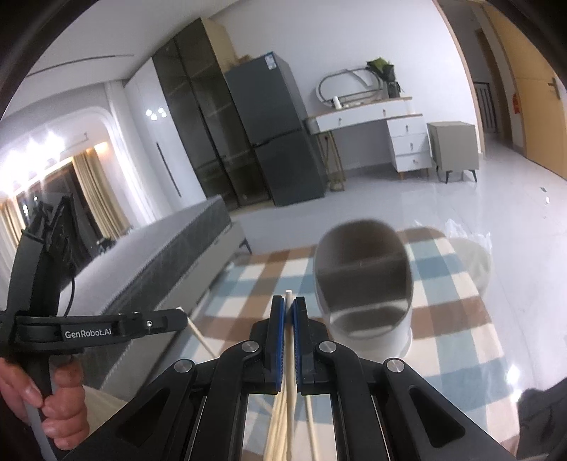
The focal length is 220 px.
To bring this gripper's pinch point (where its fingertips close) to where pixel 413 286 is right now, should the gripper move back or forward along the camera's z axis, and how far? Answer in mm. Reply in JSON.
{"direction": "forward", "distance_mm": 65}

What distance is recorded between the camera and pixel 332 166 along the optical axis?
2100mm

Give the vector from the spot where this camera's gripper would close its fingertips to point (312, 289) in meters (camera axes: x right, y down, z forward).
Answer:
(0.046, 0.052, 0.311)

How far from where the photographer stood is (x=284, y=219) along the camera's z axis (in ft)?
5.775

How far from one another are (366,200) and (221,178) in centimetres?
144.4

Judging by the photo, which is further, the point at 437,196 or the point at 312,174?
the point at 312,174

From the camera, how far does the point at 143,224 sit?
2.563m

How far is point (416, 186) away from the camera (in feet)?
4.887

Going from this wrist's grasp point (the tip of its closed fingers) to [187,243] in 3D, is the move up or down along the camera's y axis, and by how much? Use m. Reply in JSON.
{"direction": "up", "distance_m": 0.052}

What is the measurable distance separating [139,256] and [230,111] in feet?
5.043

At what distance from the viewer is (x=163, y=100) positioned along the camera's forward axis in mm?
1720

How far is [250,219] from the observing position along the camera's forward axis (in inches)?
79.26

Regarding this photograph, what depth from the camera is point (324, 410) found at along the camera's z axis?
8.80 inches

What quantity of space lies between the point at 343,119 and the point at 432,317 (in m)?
1.652

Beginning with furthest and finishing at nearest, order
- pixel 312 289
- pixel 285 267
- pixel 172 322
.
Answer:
pixel 285 267, pixel 312 289, pixel 172 322

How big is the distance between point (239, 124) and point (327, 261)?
6.326 feet

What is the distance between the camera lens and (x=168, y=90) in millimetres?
1637

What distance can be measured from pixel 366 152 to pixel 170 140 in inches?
83.90

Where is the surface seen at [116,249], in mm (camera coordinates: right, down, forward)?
(-1381, 24, 1352)

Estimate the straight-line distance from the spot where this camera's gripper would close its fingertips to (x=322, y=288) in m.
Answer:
0.130

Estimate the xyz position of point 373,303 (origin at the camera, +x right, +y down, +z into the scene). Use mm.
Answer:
(102, 69, 246)

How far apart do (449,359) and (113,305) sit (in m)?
0.908

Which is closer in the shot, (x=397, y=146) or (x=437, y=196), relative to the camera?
(x=437, y=196)

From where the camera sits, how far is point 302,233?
1.453 m

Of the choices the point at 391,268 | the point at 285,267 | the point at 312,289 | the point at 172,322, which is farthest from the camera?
the point at 285,267

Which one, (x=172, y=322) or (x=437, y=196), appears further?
(x=437, y=196)

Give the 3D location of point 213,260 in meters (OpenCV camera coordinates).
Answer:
(-0.388, 0.074, 1.083)
